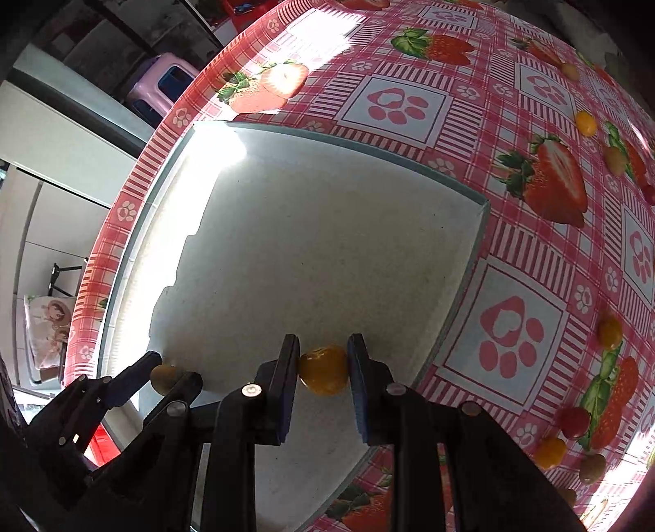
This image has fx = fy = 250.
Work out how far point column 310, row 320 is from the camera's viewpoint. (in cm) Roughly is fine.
I'd say 14 cm.
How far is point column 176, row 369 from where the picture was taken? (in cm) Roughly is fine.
Depth: 15 cm.
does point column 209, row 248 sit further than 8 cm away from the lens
Yep.
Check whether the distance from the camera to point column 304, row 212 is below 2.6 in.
Nope.
